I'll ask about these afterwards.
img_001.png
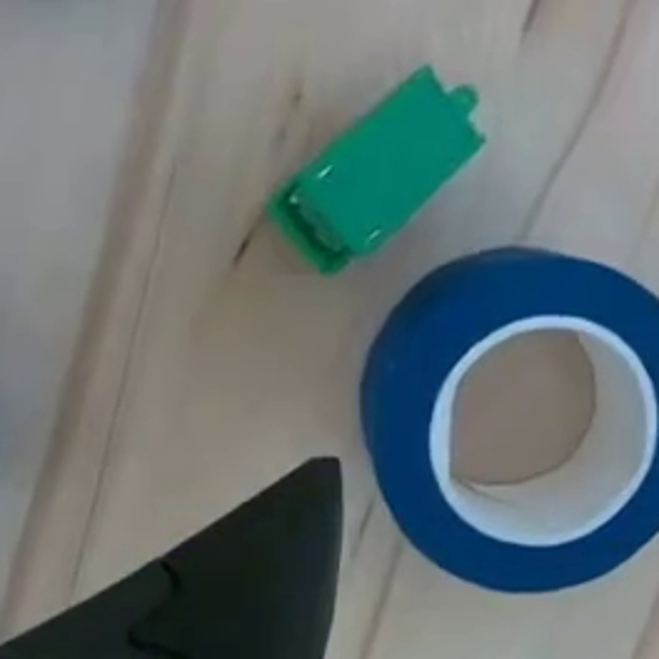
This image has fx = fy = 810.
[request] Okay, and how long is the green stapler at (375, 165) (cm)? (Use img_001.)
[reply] 4.0
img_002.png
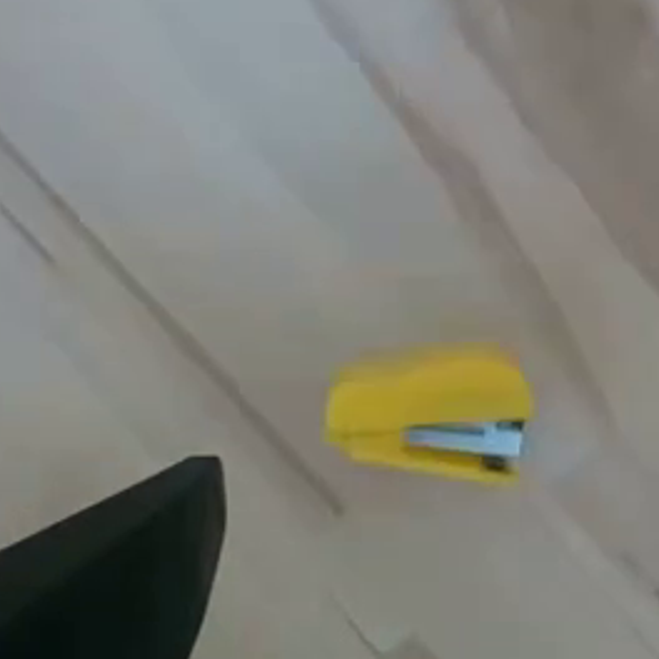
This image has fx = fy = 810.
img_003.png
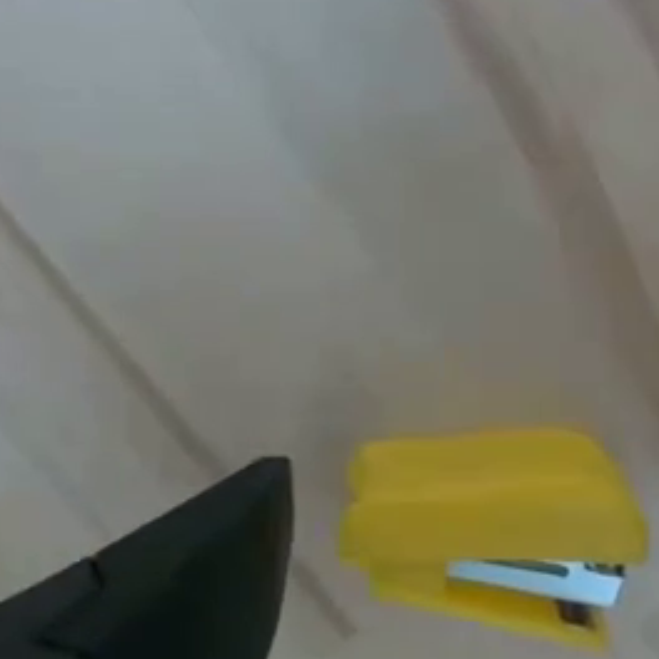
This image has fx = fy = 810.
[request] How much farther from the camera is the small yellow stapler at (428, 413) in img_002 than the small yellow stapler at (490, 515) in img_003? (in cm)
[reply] 5.4
